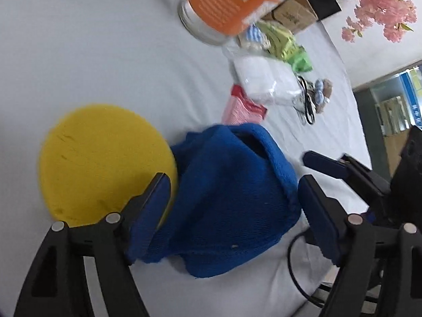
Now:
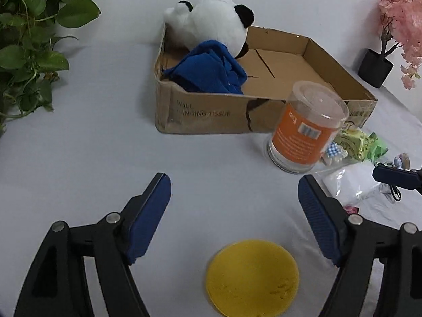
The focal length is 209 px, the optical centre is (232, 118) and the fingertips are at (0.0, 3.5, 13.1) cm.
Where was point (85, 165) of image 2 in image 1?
out of view
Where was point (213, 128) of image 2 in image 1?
out of view
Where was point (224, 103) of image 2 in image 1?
out of view
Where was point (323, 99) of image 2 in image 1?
out of view
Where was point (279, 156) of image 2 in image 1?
[191, 13]
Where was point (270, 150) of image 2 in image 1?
[182, 7]
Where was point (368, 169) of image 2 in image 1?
[287, 72]
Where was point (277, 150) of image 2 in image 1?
[190, 6]
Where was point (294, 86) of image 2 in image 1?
out of view
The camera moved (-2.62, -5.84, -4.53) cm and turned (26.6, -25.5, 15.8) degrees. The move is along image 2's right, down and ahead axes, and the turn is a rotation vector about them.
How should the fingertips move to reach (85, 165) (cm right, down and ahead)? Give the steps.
In image 1: out of view, so can't triangulate
Depth by eye ≈ 21.2 cm
Right of the camera ≈ -18.7 cm
Down from the camera ≈ 6.0 cm
From the fingertips = (right, down, depth) - fingertips = (-18.7, 6.0, 21.2) - (0.0, 3.5, 13.1) = (-18.7, 2.5, 8.1) cm
Between the fingers? no
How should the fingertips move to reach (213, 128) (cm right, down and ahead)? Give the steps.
In image 1: out of view, so can't triangulate
Depth by eye ≈ 29.4 cm
Right of the camera = (x - centre x) · depth / focal length = (213 - 232) · 29.4 / 209 = -2.7 cm
Down from the camera = (y - centre y) · depth / focal length = (128 - 118) · 29.4 / 209 = 1.4 cm
From the fingertips = (right, down, depth) - fingertips = (-2.7, 1.4, 29.4) - (0.0, 3.5, 13.1) = (-2.7, -2.1, 16.3) cm
Between the fingers? no
